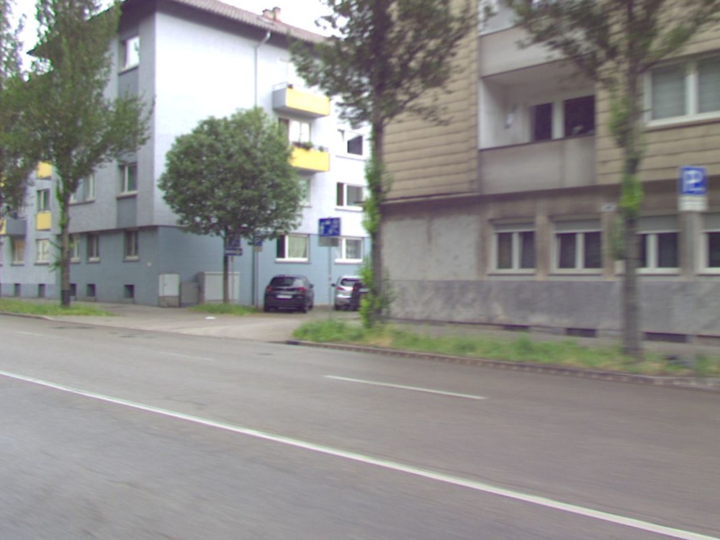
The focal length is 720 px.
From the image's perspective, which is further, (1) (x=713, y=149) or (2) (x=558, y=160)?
(2) (x=558, y=160)

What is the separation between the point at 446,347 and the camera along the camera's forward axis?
42.6 feet

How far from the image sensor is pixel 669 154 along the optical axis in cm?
1427

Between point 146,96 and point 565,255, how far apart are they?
21127 mm

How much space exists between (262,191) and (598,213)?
15386 mm

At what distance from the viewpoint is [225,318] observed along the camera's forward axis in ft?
75.0

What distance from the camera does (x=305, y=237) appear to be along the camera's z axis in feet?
119

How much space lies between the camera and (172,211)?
103 ft

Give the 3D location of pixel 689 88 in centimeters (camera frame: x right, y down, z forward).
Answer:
(688, -368, 1419)

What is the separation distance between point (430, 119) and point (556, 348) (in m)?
9.60

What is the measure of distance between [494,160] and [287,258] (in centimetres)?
1886

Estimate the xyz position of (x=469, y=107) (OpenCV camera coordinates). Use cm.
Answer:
(288, -414, 1851)

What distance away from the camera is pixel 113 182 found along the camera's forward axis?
33.6 meters

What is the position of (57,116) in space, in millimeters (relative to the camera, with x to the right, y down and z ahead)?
(-10429, -5240, 26770)

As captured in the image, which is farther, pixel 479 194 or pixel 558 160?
pixel 479 194

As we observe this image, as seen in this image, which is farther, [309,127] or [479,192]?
[309,127]

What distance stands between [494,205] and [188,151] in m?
13.9

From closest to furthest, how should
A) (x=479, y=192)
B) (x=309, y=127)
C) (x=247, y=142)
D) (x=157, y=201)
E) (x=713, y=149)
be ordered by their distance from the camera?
(x=713, y=149) → (x=479, y=192) → (x=247, y=142) → (x=157, y=201) → (x=309, y=127)

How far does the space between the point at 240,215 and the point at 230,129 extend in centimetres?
314

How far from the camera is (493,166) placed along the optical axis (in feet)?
58.5

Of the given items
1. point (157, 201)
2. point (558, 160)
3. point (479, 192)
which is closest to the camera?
point (558, 160)

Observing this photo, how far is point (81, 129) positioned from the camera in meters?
27.1

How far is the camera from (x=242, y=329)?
18.4 m
